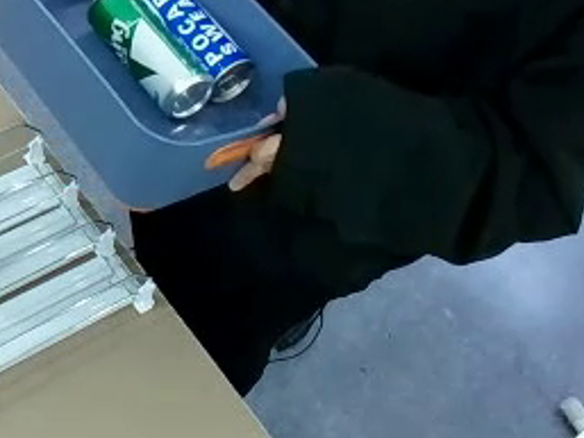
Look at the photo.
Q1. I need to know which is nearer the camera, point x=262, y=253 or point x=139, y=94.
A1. point x=139, y=94

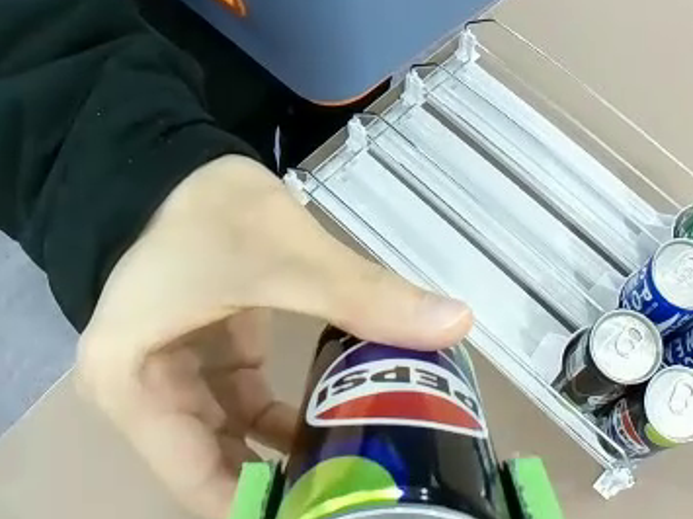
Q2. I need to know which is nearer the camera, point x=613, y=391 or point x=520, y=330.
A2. point x=613, y=391

